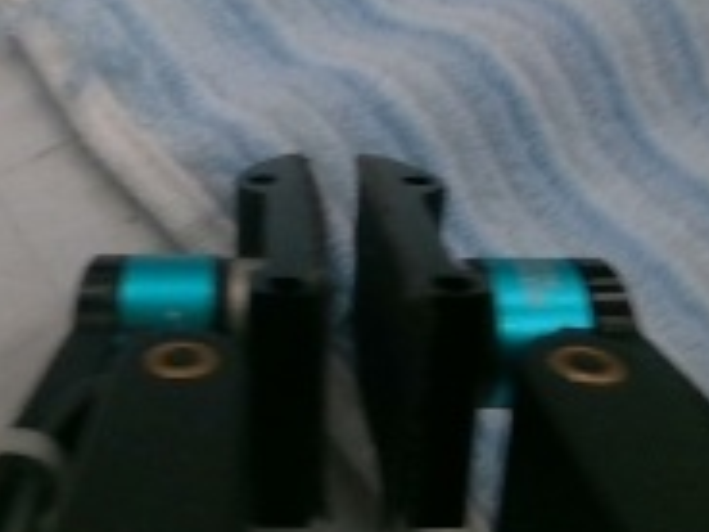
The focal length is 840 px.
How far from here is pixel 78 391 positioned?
70 mm

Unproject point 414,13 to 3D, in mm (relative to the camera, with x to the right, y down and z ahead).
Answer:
(10, -44, 144)

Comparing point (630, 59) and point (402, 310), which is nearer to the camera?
point (402, 310)

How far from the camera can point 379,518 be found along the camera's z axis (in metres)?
0.099

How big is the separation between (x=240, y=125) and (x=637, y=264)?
0.063 m

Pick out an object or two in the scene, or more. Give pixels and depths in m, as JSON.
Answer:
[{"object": "white hem", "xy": [71, 90], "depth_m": 0.121}]

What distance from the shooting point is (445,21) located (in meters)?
0.145

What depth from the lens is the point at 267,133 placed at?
12.5 cm

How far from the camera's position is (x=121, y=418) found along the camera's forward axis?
61 millimetres

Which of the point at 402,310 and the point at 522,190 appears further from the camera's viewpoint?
the point at 522,190

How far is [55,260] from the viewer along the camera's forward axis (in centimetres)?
10.9

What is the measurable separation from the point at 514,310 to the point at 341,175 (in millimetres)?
36

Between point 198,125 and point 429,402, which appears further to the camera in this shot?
point 198,125

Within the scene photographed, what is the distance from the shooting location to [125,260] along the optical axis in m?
0.082

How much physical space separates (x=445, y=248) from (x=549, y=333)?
1.3 cm

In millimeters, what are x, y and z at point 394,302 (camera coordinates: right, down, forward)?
(4, 3, 84)

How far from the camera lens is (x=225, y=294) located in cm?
7.9

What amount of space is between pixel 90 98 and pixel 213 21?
0.026 m
